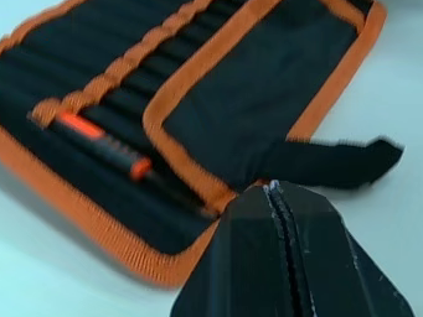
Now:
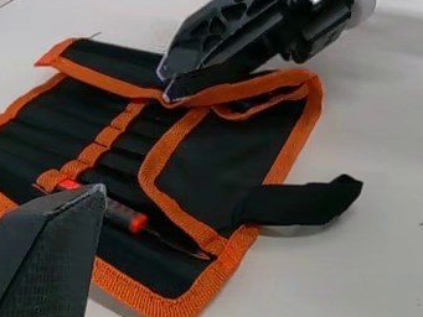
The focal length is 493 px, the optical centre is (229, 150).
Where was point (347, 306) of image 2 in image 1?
hidden
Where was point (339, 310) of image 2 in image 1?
hidden
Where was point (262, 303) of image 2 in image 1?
hidden
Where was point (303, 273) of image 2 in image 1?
hidden
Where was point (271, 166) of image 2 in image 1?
[297, 117]
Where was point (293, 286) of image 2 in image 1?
hidden
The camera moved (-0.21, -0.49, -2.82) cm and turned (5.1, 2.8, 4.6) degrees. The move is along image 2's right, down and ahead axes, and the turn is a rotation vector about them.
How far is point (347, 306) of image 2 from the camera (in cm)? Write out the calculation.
Match in image 1: hidden, so can't triangulate
Depth ≈ 18.4 cm
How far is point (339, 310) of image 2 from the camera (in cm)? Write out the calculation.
Match in image 1: hidden, so can't triangulate
Depth ≈ 18.2 cm
